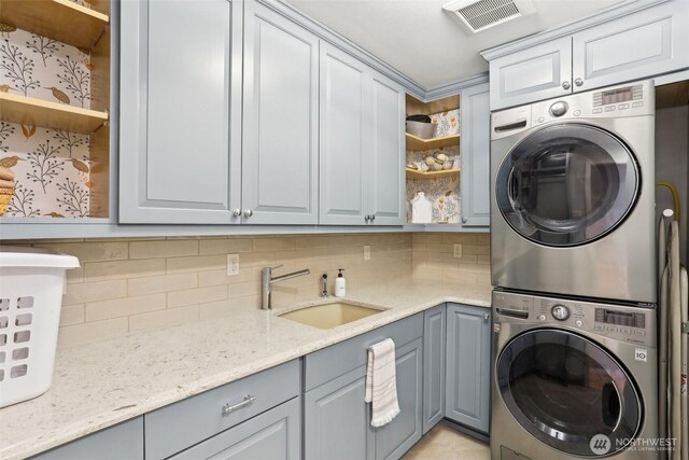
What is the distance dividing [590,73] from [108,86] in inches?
85.7

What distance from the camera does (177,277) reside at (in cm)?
162

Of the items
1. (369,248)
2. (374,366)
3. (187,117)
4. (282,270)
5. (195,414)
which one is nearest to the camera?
(195,414)

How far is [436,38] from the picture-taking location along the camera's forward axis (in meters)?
1.96

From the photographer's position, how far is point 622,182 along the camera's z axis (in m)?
1.60

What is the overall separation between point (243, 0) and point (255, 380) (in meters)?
1.52

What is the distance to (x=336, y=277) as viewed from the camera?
95.4 inches

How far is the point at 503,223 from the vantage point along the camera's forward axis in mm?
1948

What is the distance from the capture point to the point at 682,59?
1588mm

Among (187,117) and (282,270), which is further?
(282,270)

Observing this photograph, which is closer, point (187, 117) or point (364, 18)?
point (187, 117)

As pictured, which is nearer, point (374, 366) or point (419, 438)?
point (374, 366)

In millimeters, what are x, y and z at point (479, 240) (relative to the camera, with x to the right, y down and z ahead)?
(1063, 85, 2762)

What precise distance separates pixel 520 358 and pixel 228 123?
6.12ft

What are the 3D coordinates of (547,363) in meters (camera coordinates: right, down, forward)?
(1.04, 0.69, 1.81)

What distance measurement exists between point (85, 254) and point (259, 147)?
0.81m

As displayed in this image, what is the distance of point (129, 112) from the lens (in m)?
1.17

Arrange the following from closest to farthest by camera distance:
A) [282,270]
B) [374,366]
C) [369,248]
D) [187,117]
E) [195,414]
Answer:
[195,414]
[187,117]
[374,366]
[282,270]
[369,248]

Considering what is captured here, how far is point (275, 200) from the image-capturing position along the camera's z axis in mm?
1625

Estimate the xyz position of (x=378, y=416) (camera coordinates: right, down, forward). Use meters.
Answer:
(0.16, 0.91, 1.71)

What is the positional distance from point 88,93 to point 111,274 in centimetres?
71

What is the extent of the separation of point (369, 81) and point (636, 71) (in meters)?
1.35

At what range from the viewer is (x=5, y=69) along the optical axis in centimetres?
117
